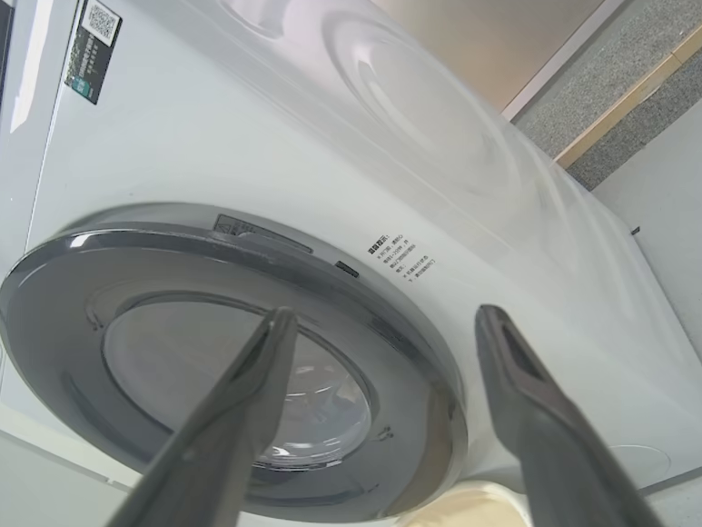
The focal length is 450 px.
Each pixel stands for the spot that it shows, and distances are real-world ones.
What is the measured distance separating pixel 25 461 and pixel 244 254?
6.304 feet

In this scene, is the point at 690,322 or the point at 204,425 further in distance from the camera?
the point at 690,322

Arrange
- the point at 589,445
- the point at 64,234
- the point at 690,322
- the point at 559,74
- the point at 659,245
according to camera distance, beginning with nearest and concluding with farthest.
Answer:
the point at 589,445 → the point at 64,234 → the point at 690,322 → the point at 659,245 → the point at 559,74

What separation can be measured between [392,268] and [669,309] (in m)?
0.483

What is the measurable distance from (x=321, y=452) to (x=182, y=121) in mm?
419

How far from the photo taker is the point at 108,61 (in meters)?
0.300

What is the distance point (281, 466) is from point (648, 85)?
94.0 cm

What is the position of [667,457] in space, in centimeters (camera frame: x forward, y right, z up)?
(45.4, 33.9, -20.9)

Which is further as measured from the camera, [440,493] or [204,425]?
[440,493]

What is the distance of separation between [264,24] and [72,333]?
0.352m

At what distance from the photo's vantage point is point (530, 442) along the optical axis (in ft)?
0.253

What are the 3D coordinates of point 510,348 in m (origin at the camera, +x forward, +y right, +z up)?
(0.091, 0.033, -0.018)

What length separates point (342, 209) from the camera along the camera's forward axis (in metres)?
0.331

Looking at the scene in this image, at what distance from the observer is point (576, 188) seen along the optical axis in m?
0.694

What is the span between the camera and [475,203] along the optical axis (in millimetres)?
394

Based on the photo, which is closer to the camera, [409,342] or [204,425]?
[204,425]

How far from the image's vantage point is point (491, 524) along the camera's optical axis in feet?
1.736

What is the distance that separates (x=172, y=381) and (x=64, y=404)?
0.397 feet

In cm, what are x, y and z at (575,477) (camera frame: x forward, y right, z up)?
(6.5, 3.4, -3.2)

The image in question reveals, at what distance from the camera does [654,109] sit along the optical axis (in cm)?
84.8

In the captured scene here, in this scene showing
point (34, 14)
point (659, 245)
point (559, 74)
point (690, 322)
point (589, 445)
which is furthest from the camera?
point (559, 74)

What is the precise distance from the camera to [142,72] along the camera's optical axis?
0.975ft

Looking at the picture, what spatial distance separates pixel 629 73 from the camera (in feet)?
2.830
